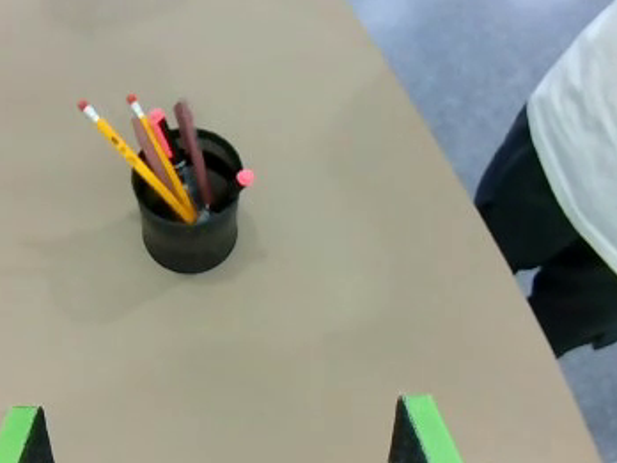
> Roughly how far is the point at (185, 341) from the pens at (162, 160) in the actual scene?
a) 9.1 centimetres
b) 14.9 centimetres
b)
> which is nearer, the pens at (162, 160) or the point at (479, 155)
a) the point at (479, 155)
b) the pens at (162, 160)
b)
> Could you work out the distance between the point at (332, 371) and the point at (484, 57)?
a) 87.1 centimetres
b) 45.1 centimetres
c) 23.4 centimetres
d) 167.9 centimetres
d)
